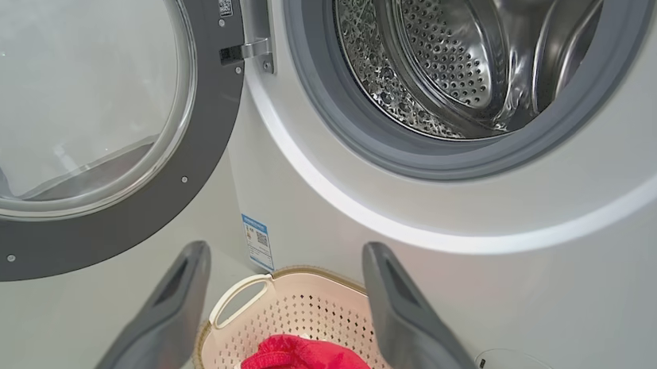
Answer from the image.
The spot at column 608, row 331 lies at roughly 35.9 centimetres from the camera.
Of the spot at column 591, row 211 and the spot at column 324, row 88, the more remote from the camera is the spot at column 324, row 88.
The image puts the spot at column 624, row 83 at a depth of 30.6 centimetres.
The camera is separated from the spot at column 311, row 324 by 53.2 centimetres.
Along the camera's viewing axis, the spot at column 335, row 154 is 48.5 centimetres out.
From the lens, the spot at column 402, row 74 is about 79.5 centimetres away.
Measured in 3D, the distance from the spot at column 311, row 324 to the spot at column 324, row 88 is 31.0 centimetres.
